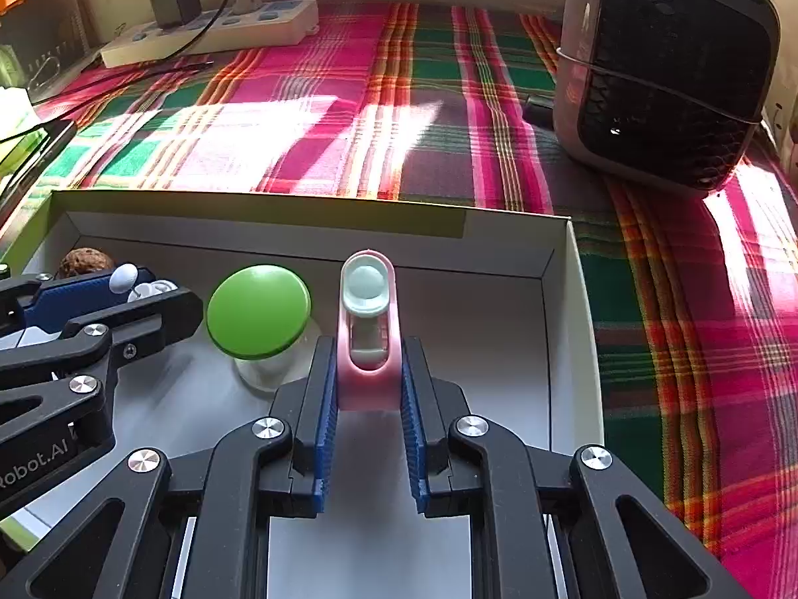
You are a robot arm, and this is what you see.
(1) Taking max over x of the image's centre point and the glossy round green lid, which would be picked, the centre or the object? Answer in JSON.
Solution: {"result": "the centre"}
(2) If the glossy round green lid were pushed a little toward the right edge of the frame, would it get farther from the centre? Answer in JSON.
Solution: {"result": "no"}
